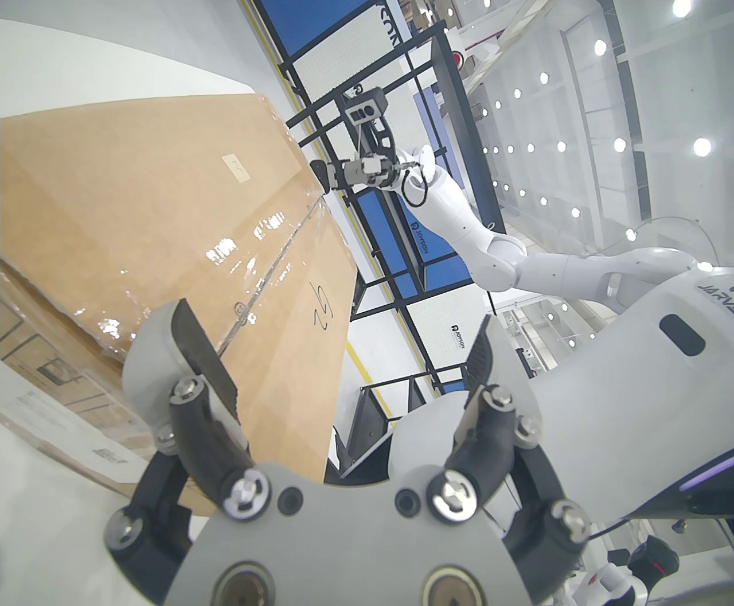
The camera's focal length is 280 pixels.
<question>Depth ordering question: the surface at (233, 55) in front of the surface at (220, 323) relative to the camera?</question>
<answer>no</answer>
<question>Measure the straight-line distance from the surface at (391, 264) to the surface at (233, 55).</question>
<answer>7.3 feet</answer>
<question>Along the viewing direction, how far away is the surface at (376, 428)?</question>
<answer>6.1 feet</answer>
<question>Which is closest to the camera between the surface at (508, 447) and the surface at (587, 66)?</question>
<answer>the surface at (508, 447)</answer>
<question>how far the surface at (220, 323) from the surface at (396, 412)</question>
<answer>8.3 feet</answer>
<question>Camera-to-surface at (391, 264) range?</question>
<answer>10.2 feet</answer>
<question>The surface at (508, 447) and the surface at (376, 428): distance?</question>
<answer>6.5 feet</answer>
